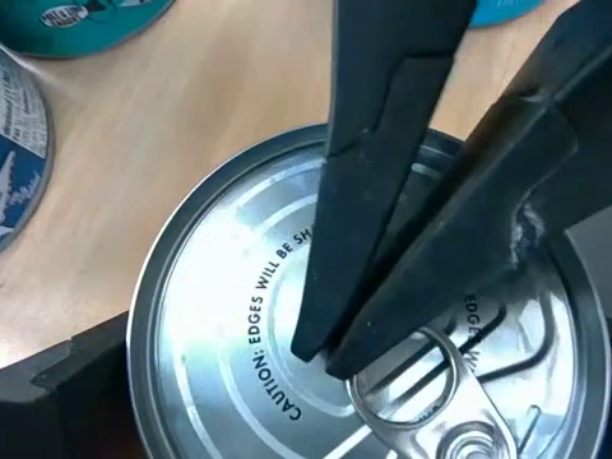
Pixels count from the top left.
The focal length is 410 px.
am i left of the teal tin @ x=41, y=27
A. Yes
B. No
B
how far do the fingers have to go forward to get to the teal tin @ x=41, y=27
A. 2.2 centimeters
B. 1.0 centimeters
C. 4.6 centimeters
C
